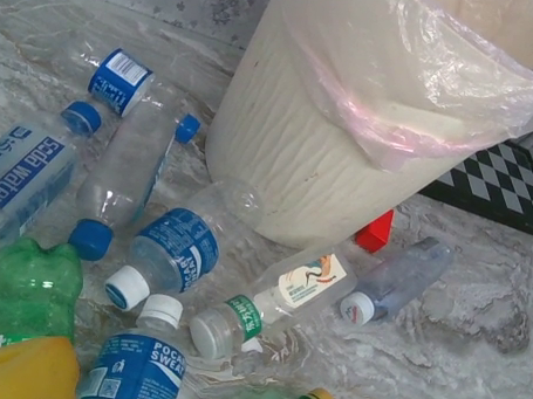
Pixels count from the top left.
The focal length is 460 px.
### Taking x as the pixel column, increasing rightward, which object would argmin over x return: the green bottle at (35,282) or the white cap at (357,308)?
the green bottle

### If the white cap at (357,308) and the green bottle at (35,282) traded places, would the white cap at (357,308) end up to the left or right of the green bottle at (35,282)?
left

